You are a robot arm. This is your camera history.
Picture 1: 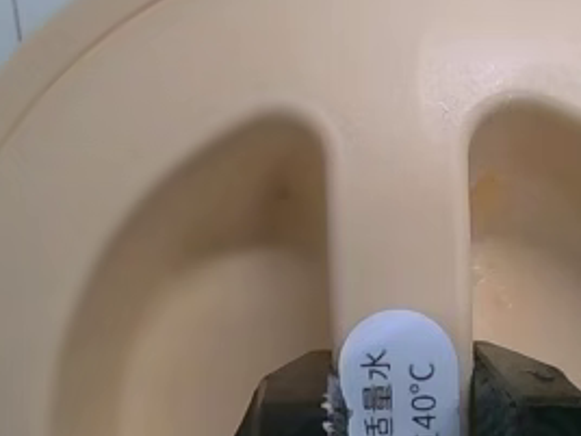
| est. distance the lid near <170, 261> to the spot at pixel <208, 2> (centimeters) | 3.3 |
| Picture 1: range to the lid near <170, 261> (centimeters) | 11.4 |
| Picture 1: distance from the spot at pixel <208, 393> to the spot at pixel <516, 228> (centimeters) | 4.7 |
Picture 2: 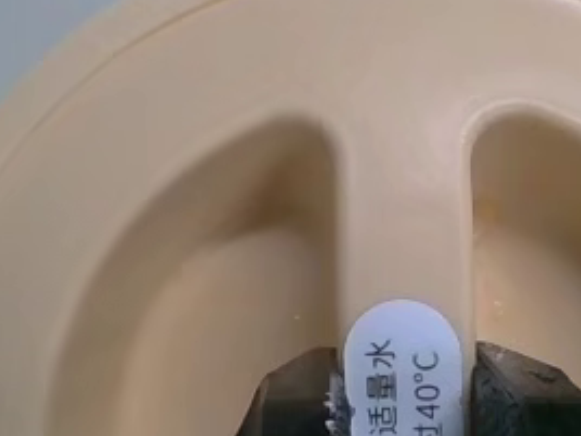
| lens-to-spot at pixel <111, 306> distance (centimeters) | 10.6 |
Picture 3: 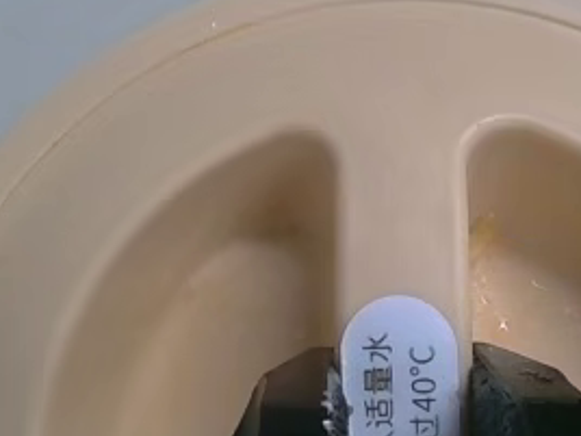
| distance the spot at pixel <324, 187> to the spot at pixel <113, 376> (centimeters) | 3.5 |
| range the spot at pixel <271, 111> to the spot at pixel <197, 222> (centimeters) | 1.7 |
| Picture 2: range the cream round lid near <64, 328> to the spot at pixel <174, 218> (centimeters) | 1.9 |
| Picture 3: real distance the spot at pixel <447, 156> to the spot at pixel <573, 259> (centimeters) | 2.4 |
